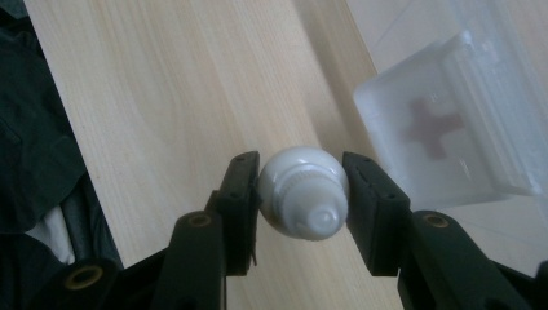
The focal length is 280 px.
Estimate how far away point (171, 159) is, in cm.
19.4
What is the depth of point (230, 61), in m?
0.20
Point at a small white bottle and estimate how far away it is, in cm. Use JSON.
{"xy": [303, 181], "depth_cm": 8.1}
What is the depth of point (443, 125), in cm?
12.0
